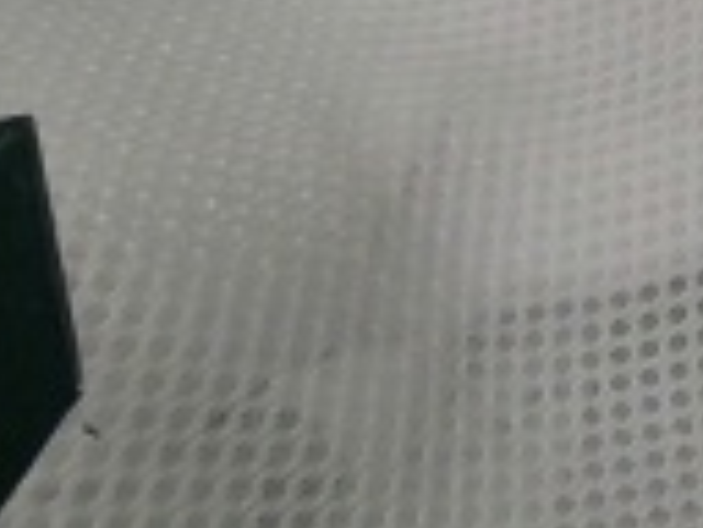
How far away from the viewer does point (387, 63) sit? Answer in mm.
around 198 mm
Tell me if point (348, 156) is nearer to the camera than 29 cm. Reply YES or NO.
YES
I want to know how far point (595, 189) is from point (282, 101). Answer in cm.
around 5 cm
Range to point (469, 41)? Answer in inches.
around 8 in
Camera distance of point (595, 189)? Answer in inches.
around 7 in
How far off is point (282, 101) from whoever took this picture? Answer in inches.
around 8 in
